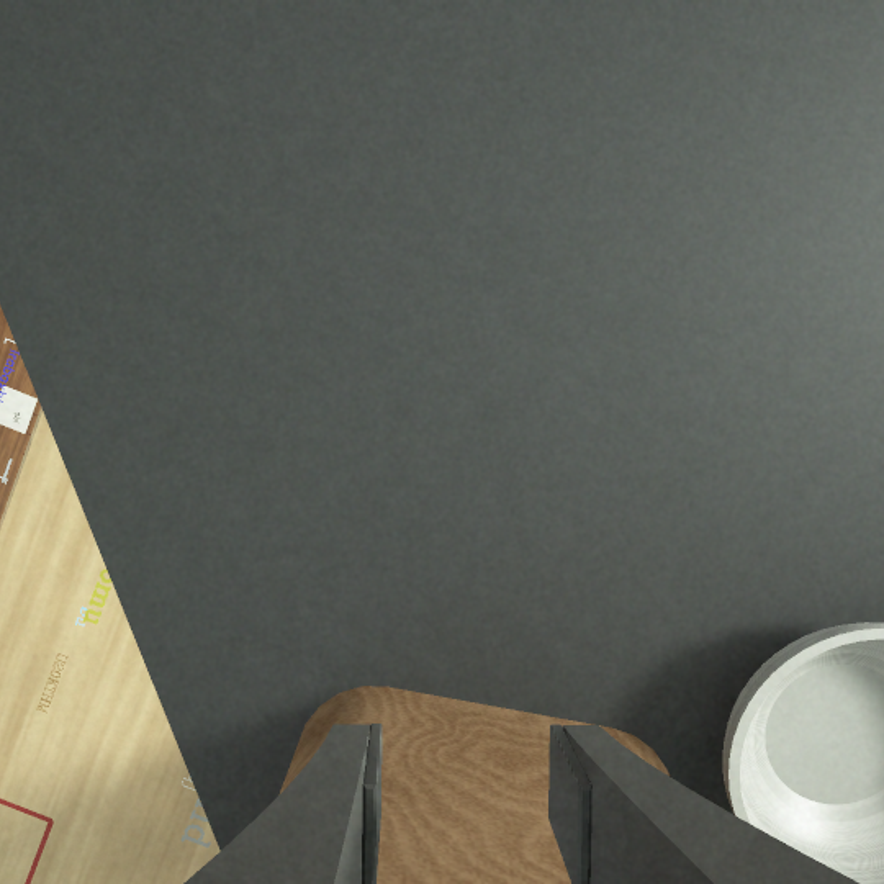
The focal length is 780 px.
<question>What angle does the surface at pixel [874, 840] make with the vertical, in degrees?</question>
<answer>49</answer>
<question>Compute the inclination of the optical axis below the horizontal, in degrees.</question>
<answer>84</answer>
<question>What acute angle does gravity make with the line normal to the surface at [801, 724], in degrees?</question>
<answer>0</answer>
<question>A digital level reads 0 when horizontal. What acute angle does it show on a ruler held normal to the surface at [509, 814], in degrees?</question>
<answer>0</answer>
